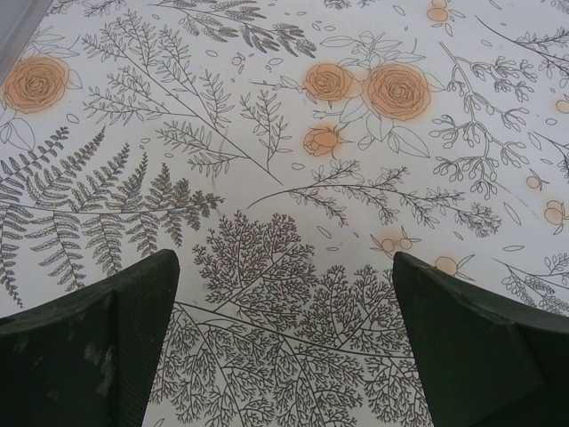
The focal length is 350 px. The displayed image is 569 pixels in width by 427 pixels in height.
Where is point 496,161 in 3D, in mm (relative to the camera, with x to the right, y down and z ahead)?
(120, -29, 192)

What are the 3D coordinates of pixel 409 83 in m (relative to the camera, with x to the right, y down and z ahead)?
(0.077, -0.078, 0.207)

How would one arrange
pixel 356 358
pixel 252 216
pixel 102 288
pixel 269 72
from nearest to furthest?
pixel 102 288 → pixel 356 358 → pixel 252 216 → pixel 269 72

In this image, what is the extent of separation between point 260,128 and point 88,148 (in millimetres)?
98

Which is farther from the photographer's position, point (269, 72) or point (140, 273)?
point (269, 72)

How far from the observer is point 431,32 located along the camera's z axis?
218 mm

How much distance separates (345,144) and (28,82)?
0.637 ft

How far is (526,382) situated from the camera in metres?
0.07

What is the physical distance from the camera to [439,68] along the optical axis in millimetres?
210

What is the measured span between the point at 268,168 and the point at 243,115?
1.46 inches

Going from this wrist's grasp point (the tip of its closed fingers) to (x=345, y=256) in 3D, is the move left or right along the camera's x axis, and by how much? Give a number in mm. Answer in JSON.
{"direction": "right", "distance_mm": 31}

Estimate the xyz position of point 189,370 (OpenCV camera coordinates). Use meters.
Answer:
(-0.043, 0.073, 0.161)

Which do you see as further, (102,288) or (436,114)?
(436,114)

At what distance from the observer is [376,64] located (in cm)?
21.1

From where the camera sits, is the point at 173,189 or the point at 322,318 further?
the point at 173,189

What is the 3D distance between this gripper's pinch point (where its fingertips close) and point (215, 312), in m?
0.05

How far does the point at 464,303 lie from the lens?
3.50 inches

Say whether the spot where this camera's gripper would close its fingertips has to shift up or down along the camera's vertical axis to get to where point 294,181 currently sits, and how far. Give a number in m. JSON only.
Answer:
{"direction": "up", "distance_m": 0.037}

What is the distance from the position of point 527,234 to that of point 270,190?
13.6 centimetres

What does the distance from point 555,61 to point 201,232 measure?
0.769 ft

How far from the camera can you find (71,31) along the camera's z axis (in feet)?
0.72

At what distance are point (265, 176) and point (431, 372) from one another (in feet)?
0.40

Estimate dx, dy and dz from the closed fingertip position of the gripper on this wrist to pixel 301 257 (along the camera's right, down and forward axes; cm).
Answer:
(0.9, 0.3, 2.7)

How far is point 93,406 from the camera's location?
8.4cm

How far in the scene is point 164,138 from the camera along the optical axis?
0.20 m

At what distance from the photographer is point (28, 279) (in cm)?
17.4

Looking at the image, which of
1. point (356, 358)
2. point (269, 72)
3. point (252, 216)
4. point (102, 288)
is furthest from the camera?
point (269, 72)
